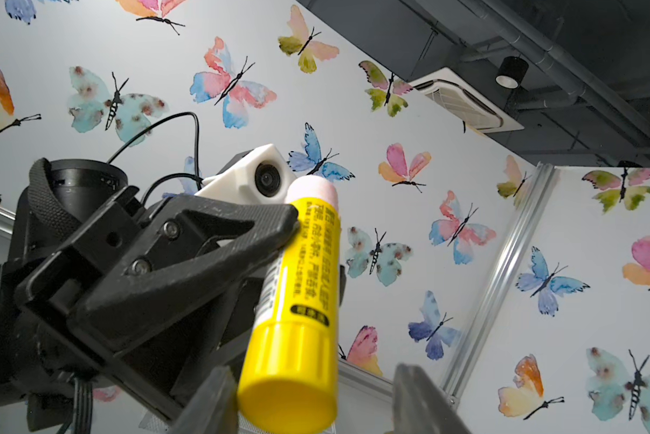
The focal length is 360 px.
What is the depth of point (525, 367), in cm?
67.4
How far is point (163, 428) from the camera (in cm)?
66.1
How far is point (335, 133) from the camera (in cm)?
72.6
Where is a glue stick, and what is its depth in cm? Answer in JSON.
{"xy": [289, 377], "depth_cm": 7.8}
